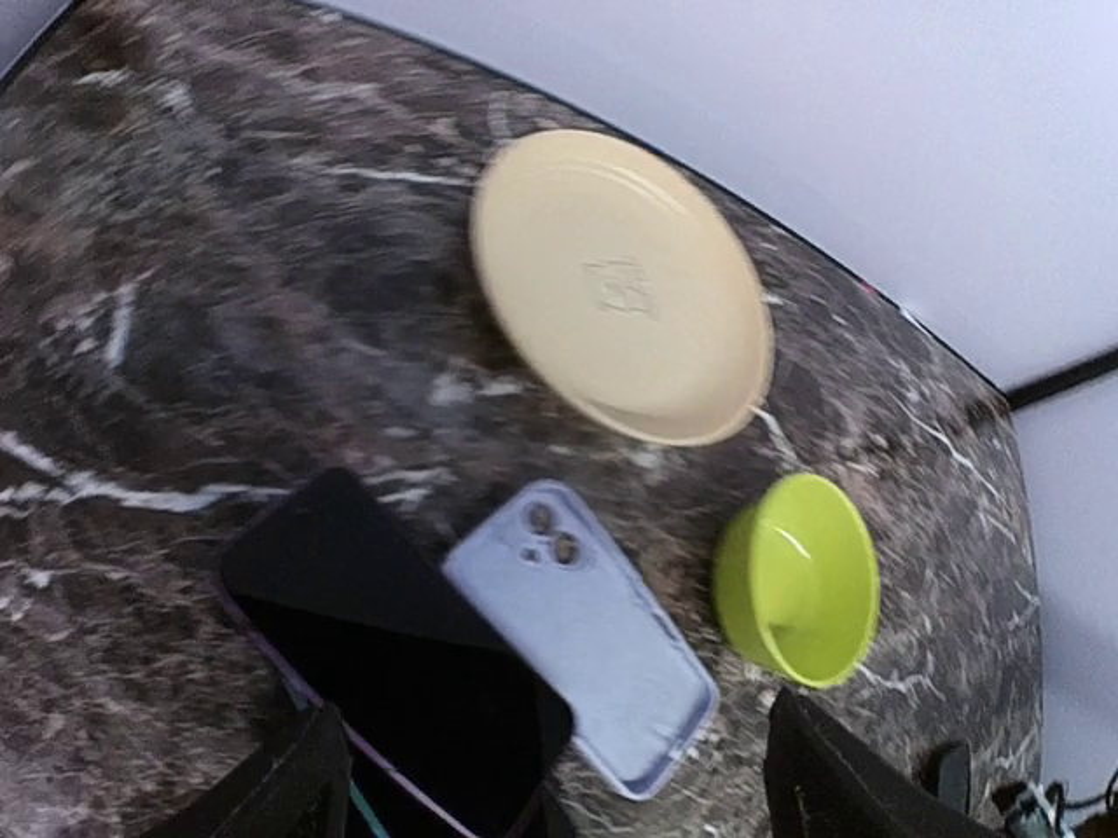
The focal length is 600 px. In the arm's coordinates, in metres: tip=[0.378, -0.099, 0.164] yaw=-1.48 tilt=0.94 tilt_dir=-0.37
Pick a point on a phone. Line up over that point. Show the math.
Phone: at (358, 620)
Where the gripper would land: (384, 695)
Offset right in the image: about -0.009 m
Offset up in the image: about 0.026 m
Image right, in the arm's axes = (cos(yaw), sin(yaw)) = (cos(-1.48), sin(-1.48)) = (0.091, -0.996)
Image up, in the arm's axes = (-sin(yaw), cos(yaw)) = (0.996, 0.091)
Move = offset right * image right + offset up * image up = -0.009 * (0.091, -0.996) + 0.026 * (0.996, 0.091) = (0.025, 0.011) m
Target = tip + move = (0.378, -0.099) + (0.025, 0.011) = (0.403, -0.088) m
Distance to move = sqrt(0.025^2 + 0.011^2) = 0.027 m
Lined up already (within 0.02 m)? 0.027 >= 0.02, so no
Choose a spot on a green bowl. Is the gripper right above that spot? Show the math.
Green bowl: at (797, 583)
Where the gripper would land: (384, 695)
Offset right in the image: about 0.243 m
Offset up in the image: about 0.048 m
Image right, in the arm's axes = (cos(yaw), sin(yaw)) = (cos(-1.48), sin(-1.48)) = (0.091, -0.996)
Image up, in the arm's axes = (-sin(yaw), cos(yaw)) = (0.996, 0.091)
Move = offset right * image right + offset up * image up = 0.243 * (0.091, -0.996) + 0.048 * (0.996, 0.091) = (0.070, -0.238) m
Target = tip + move = (0.378, -0.099) + (0.070, -0.238) = (0.448, -0.337) m
Distance to move = sqrt(0.070^2 + (-0.238)^2) = 0.248 m
Lined up (within 0.02 m)? 0.248 >= 0.02, so no
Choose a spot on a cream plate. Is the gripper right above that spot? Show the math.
Cream plate: at (619, 280)
Where the gripper would land: (384, 695)
Offset right in the image: about 0.126 m
Offset up in the image: about 0.221 m
Image right, in the arm's axes = (cos(yaw), sin(yaw)) = (cos(-1.48), sin(-1.48)) = (0.091, -0.996)
Image up, in the arm's axes = (-sin(yaw), cos(yaw)) = (0.996, 0.091)
Move = offset right * image right + offset up * image up = 0.126 * (0.091, -0.996) + 0.221 * (0.996, 0.091) = (0.232, -0.105) m
Target = tip + move = (0.378, -0.099) + (0.232, -0.105) = (0.610, -0.204) m
Distance to move = sqrt(0.232^2 + (-0.105)^2) = 0.255 m
Lined up (within 0.02 m)? 0.255 >= 0.02, so no
